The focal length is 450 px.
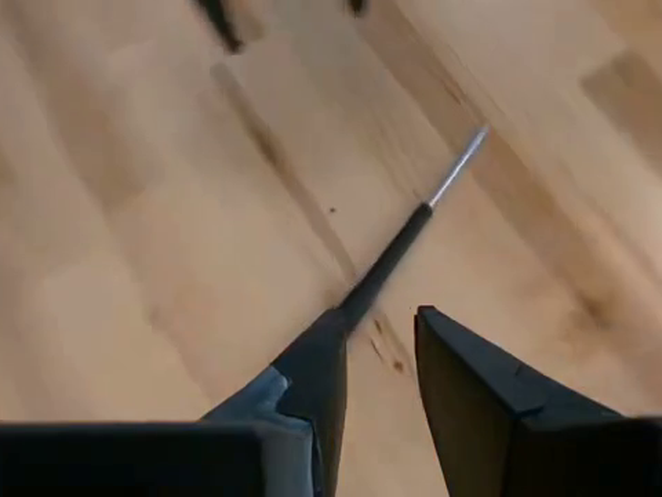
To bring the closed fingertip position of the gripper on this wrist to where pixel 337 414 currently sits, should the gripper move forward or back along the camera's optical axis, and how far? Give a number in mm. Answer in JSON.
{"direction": "back", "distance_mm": 24}

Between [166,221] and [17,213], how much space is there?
0.264 ft

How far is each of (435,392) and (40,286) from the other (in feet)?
0.728

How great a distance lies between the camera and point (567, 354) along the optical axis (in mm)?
219

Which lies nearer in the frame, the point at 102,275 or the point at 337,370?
the point at 337,370

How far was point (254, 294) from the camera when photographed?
228mm

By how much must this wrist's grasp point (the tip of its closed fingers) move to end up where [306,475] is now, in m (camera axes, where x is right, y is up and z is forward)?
(-0.017, -0.009, -0.054)

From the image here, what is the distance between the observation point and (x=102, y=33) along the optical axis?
266mm

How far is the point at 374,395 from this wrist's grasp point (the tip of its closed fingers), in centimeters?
11.9

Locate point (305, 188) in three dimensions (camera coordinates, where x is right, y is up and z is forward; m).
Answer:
(-0.013, 0.032, 0.241)

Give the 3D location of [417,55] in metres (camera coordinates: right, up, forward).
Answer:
(0.051, 0.113, 0.260)

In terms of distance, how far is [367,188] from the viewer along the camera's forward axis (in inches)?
9.47

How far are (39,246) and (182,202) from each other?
7.7 centimetres

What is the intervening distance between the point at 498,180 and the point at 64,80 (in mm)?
253

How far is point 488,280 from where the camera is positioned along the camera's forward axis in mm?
228

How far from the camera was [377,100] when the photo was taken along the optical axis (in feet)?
0.830

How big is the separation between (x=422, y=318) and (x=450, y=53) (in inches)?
8.38

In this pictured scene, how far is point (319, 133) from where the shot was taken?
0.816 ft

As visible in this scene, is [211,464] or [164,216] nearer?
[211,464]

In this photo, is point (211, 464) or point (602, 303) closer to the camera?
point (211, 464)

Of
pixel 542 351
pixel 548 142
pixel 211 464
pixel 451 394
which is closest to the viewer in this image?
pixel 211 464

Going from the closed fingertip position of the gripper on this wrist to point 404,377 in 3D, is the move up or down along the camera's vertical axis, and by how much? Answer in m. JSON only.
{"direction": "down", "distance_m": 0.044}

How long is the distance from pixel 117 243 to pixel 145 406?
8.4cm

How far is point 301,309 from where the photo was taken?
0.226 metres

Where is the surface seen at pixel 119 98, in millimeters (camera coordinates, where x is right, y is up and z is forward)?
(-120, 85, 256)

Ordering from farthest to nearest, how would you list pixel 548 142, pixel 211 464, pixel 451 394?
1. pixel 548 142
2. pixel 451 394
3. pixel 211 464

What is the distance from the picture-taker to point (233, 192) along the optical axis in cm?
24.1
